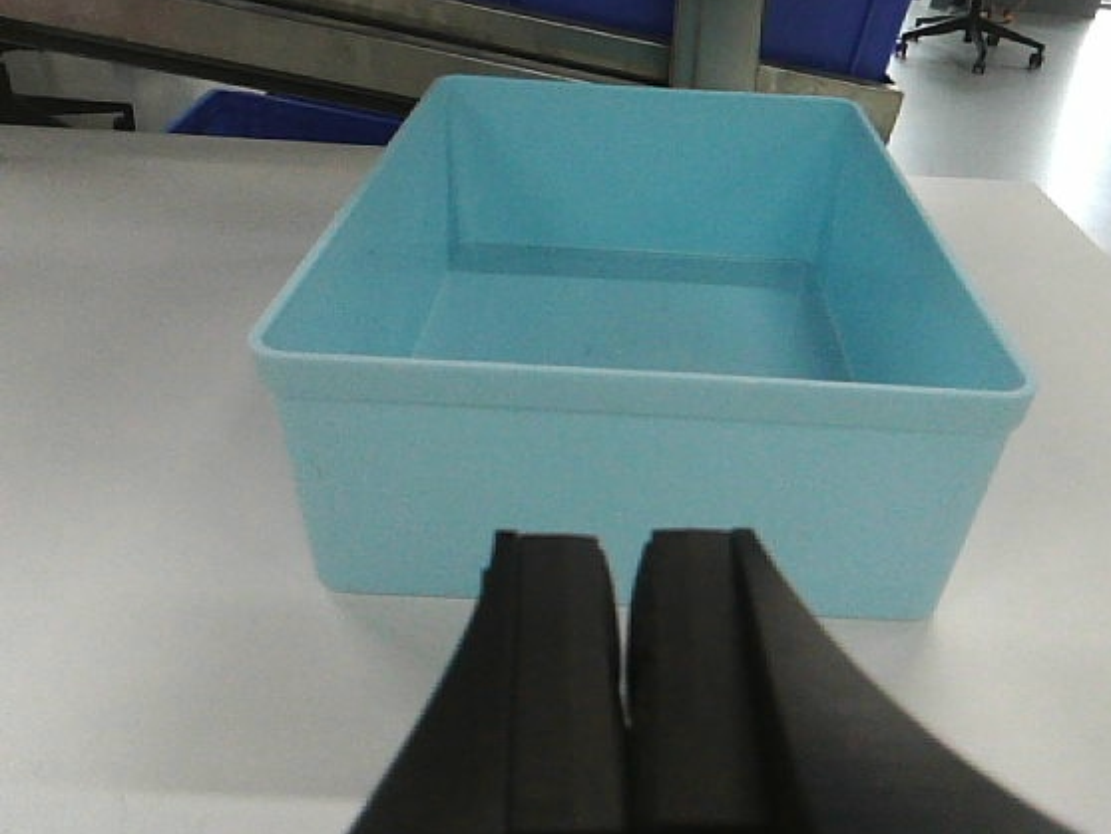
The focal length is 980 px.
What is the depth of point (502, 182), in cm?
59.1
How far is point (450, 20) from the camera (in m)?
0.74
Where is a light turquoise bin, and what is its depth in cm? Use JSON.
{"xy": [640, 462], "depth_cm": 32.0}
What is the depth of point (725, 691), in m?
0.09
